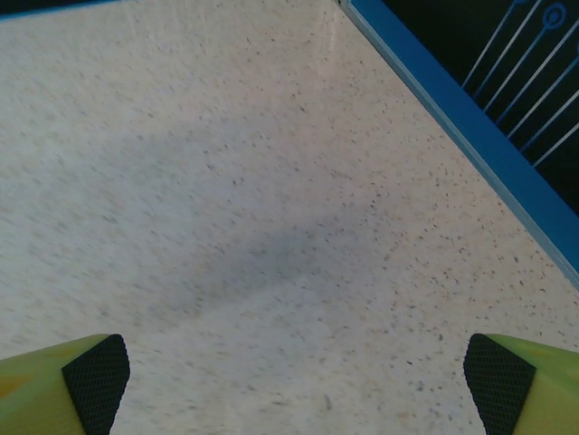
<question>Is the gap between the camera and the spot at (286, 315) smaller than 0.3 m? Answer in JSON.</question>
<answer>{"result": true}</answer>
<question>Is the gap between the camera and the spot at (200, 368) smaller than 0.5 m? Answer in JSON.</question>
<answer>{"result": true}</answer>
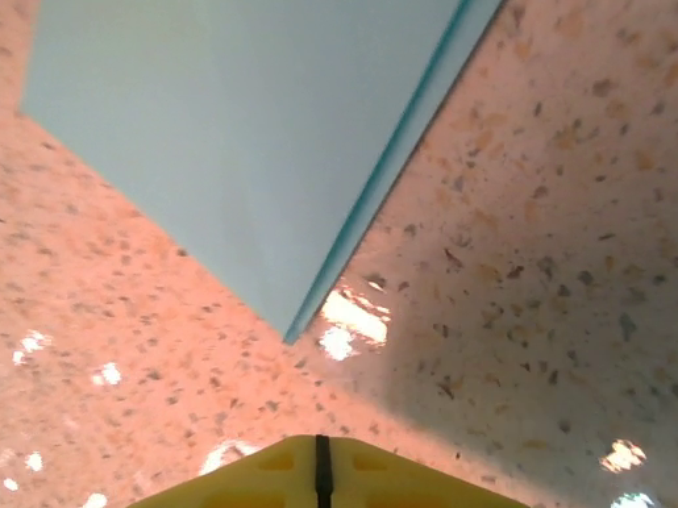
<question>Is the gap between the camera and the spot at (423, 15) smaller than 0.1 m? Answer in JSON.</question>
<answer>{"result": true}</answer>
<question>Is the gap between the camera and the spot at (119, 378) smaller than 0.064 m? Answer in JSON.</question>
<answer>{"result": false}</answer>
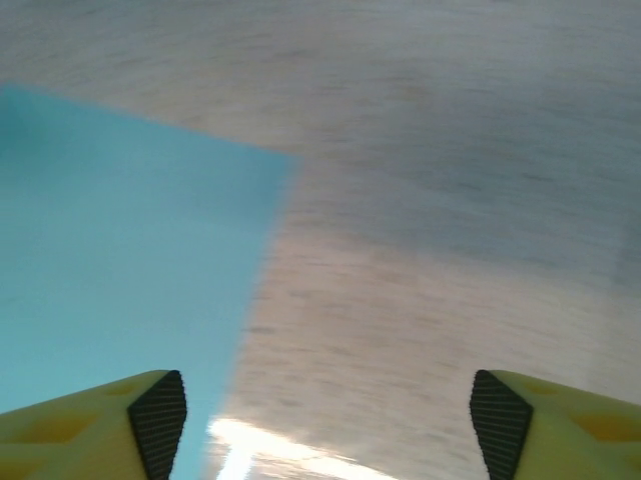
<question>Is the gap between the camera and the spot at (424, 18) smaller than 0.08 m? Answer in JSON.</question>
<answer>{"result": false}</answer>
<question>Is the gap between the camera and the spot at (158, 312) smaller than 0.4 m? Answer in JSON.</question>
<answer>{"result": true}</answer>
